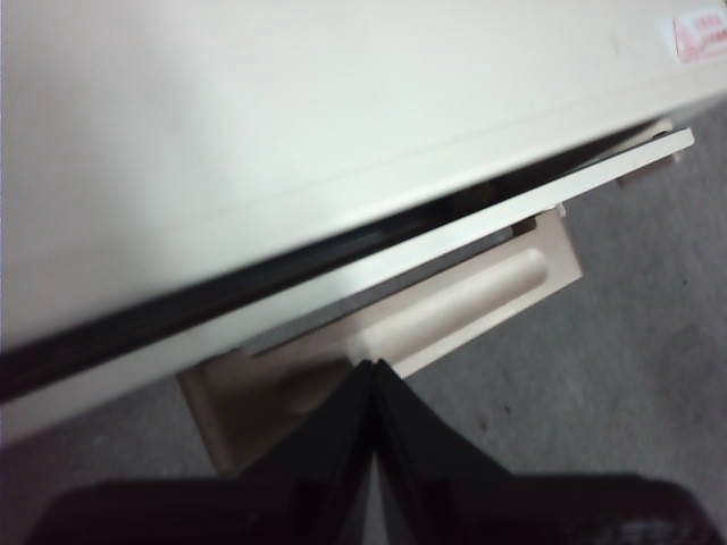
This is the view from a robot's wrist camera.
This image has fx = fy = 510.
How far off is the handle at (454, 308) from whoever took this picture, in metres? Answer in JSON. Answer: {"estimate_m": 0.134}
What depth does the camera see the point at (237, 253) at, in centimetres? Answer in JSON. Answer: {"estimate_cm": 10.0}
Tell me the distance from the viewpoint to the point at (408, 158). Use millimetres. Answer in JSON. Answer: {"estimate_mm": 114}
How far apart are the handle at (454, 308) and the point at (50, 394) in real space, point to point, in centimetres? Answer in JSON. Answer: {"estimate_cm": 9.0}
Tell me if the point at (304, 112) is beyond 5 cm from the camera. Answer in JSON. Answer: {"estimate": true}
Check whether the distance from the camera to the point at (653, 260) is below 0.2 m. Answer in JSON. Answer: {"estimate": false}
